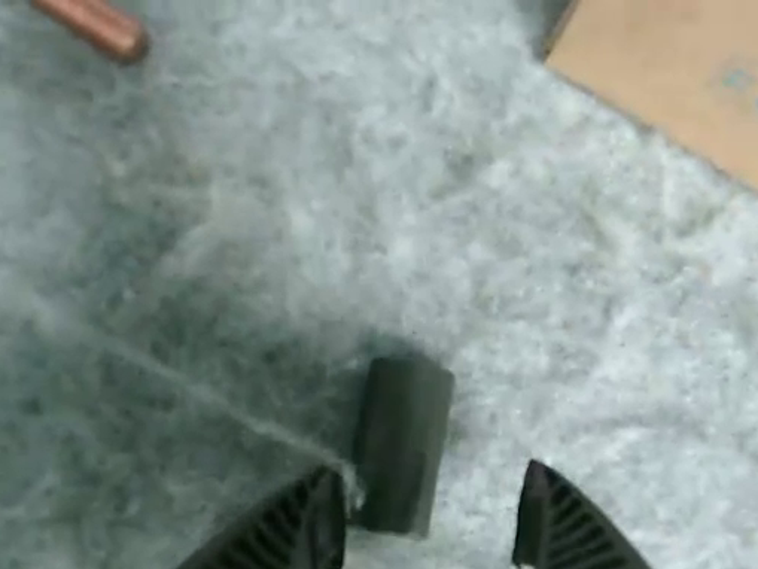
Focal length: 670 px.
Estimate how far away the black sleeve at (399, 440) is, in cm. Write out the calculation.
Physical size ≈ 3.5 cm
Opposite edges: (383, 533), (415, 352)
Size in the image = √((415 - 383)² + (533 - 352)²) = 184 px
Distance from the camera = focal length · physical size / size in the image = 670 · 3.5 / 184 = 12.7 cm
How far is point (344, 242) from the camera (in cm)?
14.6
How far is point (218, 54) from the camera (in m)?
0.149
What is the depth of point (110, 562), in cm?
12.7
